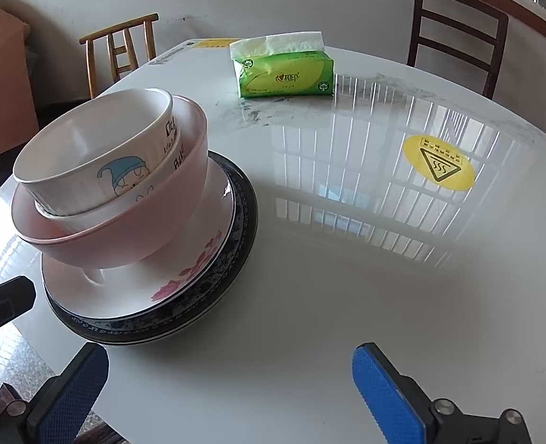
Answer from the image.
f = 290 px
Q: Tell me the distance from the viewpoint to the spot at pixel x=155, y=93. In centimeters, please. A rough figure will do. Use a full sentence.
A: The range from the camera to the spot at pixel x=155, y=93 is 18 centimeters.
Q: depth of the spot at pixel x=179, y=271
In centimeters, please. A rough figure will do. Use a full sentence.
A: The range from the camera to the spot at pixel x=179, y=271 is 20 centimeters.
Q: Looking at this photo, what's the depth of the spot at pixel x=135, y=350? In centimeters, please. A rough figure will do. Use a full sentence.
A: In camera coordinates, the spot at pixel x=135, y=350 has a depth of 18 centimeters.
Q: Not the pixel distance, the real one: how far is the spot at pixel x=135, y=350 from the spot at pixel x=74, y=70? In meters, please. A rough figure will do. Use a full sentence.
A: The distance of the spot at pixel x=135, y=350 from the spot at pixel x=74, y=70 is about 2.10 meters.
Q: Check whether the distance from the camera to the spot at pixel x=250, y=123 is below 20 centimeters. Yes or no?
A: no
